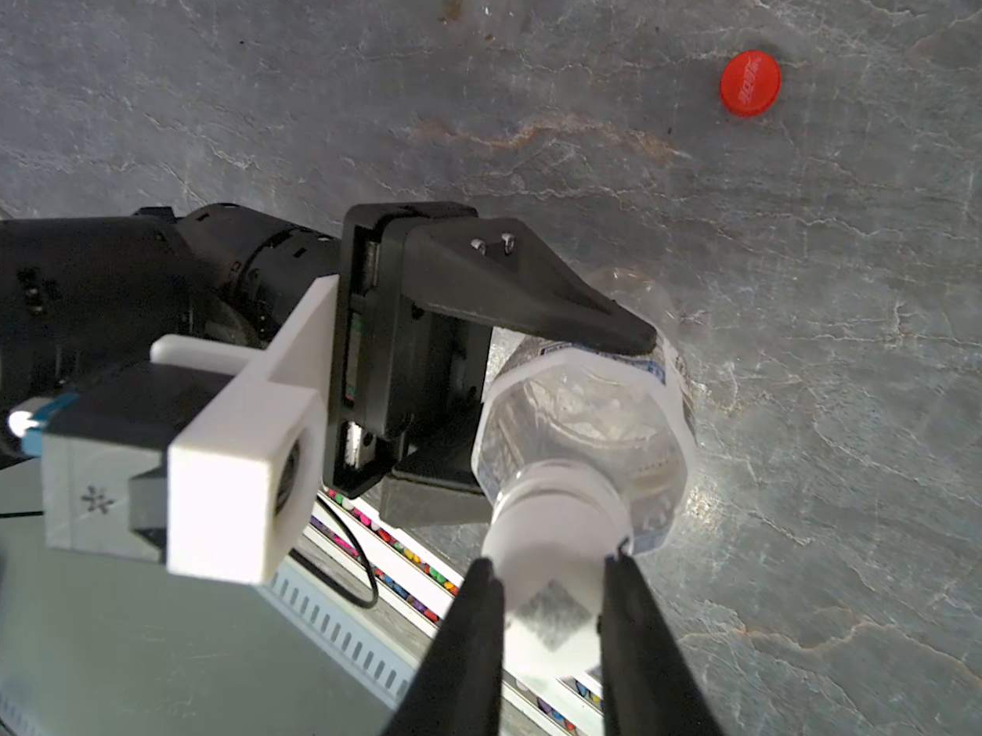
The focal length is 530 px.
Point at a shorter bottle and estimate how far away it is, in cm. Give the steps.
Pixel: (623, 440)
Opposite edges: (480, 485), (695, 459)
Apparent span = sqrt((695 - 480)^2 + (485 - 459)^2) = 217 px
Real span ≈ 5.9 cm
Distance = focal length * real span / apparent span = 530 * 5.9 / 217 = 14.4 cm
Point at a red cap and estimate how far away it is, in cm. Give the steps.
Pixel: (754, 78)
Opposite edges: (724, 70), (776, 96)
Apparent span = sqrt((776 - 724)^2 + (96 - 70)^2) = 58 px
Real span ≈ 2.8 cm
Distance = focal length * real span / apparent span = 530 * 2.8 / 58 = 25.6 cm
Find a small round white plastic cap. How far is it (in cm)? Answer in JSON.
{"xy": [561, 522], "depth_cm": 10.2}
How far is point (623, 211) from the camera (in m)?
0.303
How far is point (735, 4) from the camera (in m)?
0.273
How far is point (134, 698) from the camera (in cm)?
49.6
